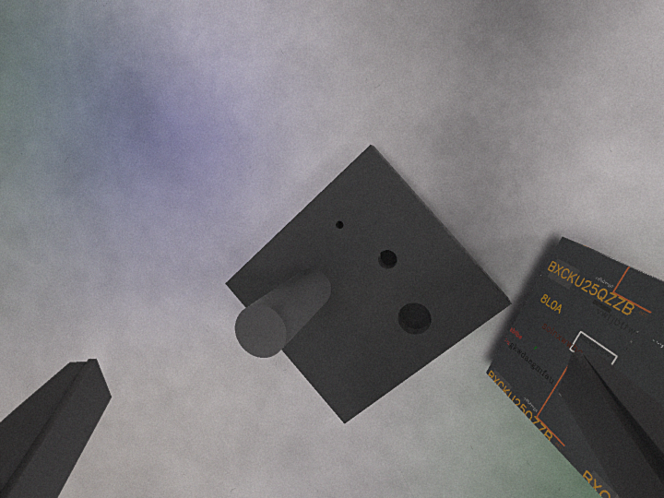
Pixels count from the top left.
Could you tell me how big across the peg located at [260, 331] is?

2.2 cm

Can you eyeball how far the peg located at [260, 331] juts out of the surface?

6.8 cm

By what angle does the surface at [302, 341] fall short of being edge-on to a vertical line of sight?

90 degrees

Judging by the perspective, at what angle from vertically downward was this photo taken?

17 degrees

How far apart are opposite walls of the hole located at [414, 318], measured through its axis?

1.7 cm

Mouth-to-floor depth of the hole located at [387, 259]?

0.9 cm

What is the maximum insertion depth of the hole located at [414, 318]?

0.9 cm

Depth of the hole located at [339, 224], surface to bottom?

0.8 cm

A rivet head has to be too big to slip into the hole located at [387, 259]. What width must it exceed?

1.0 cm

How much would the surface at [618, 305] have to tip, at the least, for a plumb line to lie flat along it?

31 degrees

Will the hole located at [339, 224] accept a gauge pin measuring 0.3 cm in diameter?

yes

